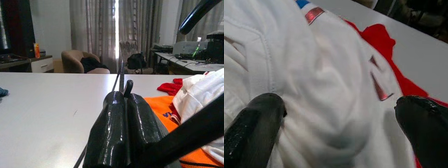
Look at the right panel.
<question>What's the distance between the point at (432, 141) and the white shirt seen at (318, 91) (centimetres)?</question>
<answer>About 6.2 cm.</answer>
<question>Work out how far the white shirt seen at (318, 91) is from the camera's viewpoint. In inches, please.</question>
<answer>Somewhere near 4.2 in.</answer>
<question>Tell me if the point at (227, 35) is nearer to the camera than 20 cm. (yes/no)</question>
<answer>yes</answer>
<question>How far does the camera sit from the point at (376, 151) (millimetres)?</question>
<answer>It's 112 mm away.</answer>
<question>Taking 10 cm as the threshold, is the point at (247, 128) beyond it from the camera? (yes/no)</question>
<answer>no</answer>
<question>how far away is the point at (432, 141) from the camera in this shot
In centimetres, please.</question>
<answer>Somewhere near 7.6 cm.</answer>
